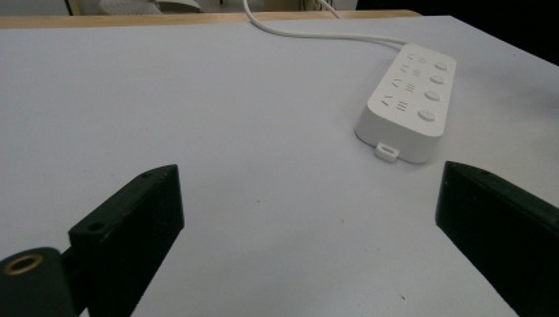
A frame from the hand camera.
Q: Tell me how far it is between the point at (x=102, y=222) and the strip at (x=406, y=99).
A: Approximately 265 mm.
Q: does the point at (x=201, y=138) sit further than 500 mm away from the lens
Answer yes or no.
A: No.
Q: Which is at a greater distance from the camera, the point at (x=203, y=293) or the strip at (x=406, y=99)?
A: The strip at (x=406, y=99).
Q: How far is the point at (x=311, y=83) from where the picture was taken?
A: Approximately 319 mm.
